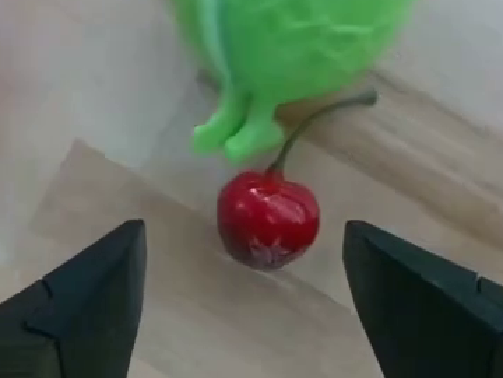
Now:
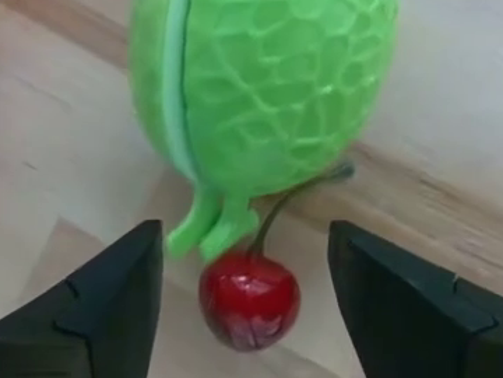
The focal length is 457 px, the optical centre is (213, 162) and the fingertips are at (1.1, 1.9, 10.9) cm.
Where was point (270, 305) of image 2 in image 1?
[287, 228]
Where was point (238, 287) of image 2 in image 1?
[257, 200]
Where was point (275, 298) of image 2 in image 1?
[294, 221]
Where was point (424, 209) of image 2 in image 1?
[445, 141]
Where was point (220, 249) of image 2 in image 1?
[245, 152]
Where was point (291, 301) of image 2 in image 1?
[309, 225]
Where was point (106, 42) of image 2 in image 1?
out of view
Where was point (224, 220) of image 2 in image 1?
[249, 125]
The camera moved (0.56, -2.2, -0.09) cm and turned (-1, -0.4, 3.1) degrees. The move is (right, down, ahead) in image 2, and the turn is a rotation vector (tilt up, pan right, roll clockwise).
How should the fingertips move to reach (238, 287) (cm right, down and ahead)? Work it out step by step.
Same point in image 1: (257, 200)
Lens distortion: small
With the camera's turn undone = (257, 200) rotated by (1, 0.4, -3.1) degrees = (262, 189)
Parallax in y = 189 - 287 = -98 px
Pixels from centre = 189 - 162 = 27 px
Depth = (focal length · move down - pixels from centre · move ahead) / parallax = (457 · (-2.2) - 27 · (-0.09)) / (-98) = (-1005.4 - (-2.43)) / (-98) = -1002.97 / (-98) = 10.2 cm
Right of the camera = (x - centre x) · depth / focal length = (238 - 213) · 10.2 / 457 = 0.6 cm
Down from the camera = (y - centre y) · depth / focal length = (287 - 162) · 10.2 / 457 = 2.8 cm
From the fingertips = (right, down, depth) - fingertips = (0.6, 2.8, 10.2) - (1.1, 1.9, 10.9) = (-0.5, 0.9, -0.7) cm
Between the fingers? yes
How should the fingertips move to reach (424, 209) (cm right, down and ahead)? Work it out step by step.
Same point in image 1: (445, 141)
Lens distortion: small
With the camera's turn undone = (445, 141) rotated by (1, 0.4, -3.1) degrees = (448, 120)
Parallax in y = 120 - 209 = -89 px
Pixels from centre = 120 - 162 = -42 px
Depth = (focal length · move down - pixels from centre · move ahead) / parallax = (457 · (-2.2) - (-42) · (-0.09)) / (-89) = (-1005.4 - 3.78) / (-89) = -1009.18 / (-89) = 11.3 cm
Right of the camera = (x - centre x) · depth / focal length = (424 - 213) · 11.3 / 457 = 5.2 cm
Down from the camera = (y - centre y) · depth / focal length = (209 - 162) · 11.3 / 457 = 1.2 cm
From the fingertips = (right, down, depth) - fingertips = (5.2, 1.2, 11.3) - (1.1, 1.9, 10.9) = (4.1, -0.7, 0.4) cm
Between the fingers? maybe
